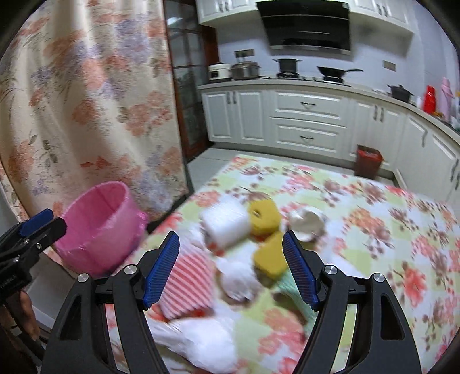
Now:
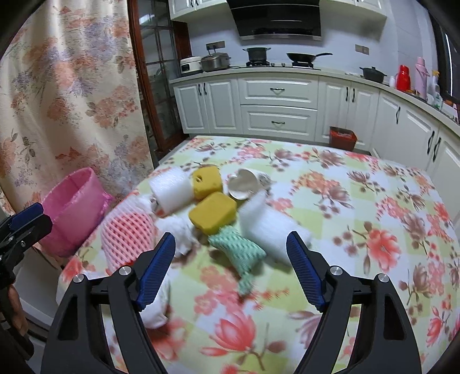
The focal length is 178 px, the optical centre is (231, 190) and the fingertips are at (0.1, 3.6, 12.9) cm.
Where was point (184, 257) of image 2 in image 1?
[247, 301]
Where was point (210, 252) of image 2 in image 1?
[273, 294]
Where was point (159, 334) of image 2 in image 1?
out of view
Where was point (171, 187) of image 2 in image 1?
[228, 222]
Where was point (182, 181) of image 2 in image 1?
[242, 217]
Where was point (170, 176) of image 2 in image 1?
[227, 209]
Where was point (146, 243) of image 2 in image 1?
[209, 289]
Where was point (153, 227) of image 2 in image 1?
[215, 270]
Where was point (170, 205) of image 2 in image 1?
[226, 241]
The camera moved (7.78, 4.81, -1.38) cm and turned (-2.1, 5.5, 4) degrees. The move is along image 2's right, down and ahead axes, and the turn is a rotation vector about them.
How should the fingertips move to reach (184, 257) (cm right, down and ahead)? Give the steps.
Same point in image 1: (247, 301)
Lens distortion: too large to triangulate
Depth ≈ 23.5 cm
Right of the camera ≈ -6.7 cm
Down from the camera ≈ 9.7 cm
Offset = (right, down, depth) − fingertips = (-6.7, 9.7, 23.5) − (0.1, 3.6, 12.9) = (-6.8, 6.1, 10.6) cm
Between the fingers? no
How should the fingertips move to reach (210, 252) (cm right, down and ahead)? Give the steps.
Same point in image 1: (273, 294)
Lens distortion: too large to triangulate
Depth ≈ 23.9 cm
Right of the camera ≈ -2.9 cm
Down from the camera ≈ 8.7 cm
Offset = (right, down, depth) − fingertips = (-2.9, 8.7, 23.9) − (0.1, 3.6, 12.9) = (-3.0, 5.1, 11.0) cm
Between the fingers? no
